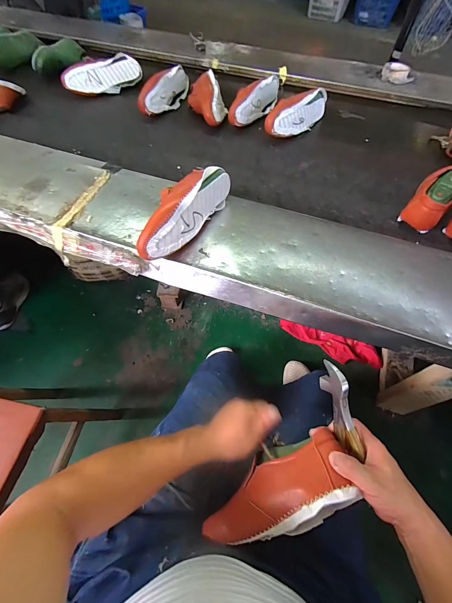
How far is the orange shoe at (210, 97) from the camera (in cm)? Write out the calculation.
Edge pixels: (197, 78), (219, 125)
Real size parallel to the image plane: about 16.2 cm
Apparent size = sqrt((219 - 197)^2 + (125 - 78)^2) = 52 px
Focal length: about 280 px
Distance = focal length * real size / apparent size = 280 * 16.2 / 52 = 87.2 cm
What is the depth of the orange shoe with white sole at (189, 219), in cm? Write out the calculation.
Edge pixels: (223, 168), (139, 255)
Real size parallel to the image plane: about 23.7 cm
Apparent size = sqrt((223 - 139)^2 + (255 - 168)^2) = 121 px
Distance = focal length * real size / apparent size = 280 * 23.7 / 121 = 54.8 cm
